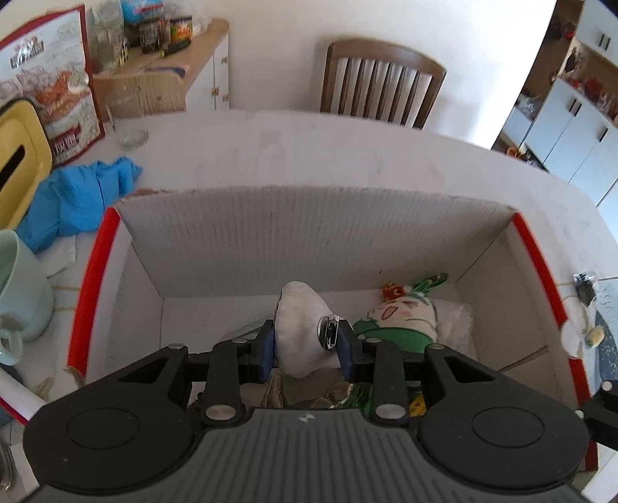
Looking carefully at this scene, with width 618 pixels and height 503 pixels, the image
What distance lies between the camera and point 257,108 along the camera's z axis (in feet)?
3.361

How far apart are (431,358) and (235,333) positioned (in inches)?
6.37

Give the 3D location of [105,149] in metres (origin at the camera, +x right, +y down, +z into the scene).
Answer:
(-0.298, -0.161, 0.331)

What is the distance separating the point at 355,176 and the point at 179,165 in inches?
8.65

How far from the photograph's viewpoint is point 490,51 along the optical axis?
79.6 centimetres

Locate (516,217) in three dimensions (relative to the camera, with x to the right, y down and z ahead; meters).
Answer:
(0.163, -0.031, 0.180)

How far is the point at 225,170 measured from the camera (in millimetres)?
325

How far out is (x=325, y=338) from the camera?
142 mm

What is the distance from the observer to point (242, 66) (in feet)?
2.854

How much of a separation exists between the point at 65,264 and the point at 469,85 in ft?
4.705

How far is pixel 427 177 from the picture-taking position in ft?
1.205

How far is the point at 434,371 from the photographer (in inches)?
3.08

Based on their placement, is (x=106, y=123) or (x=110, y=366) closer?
(x=110, y=366)

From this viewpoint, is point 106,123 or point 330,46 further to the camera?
point 330,46

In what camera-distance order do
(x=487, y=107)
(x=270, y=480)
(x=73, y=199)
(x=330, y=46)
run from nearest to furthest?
(x=270, y=480) → (x=73, y=199) → (x=330, y=46) → (x=487, y=107)

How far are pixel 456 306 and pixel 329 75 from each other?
2.959 feet

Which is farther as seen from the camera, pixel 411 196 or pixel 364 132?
pixel 364 132

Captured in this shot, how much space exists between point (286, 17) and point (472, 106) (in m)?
0.904

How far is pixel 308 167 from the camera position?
0.342 metres

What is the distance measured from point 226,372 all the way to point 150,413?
0.097ft

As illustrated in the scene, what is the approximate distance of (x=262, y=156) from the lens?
0.346m

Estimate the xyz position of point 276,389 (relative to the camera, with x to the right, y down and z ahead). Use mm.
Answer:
(-18, 81, 164)

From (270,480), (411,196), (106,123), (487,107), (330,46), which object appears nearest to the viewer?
(270,480)
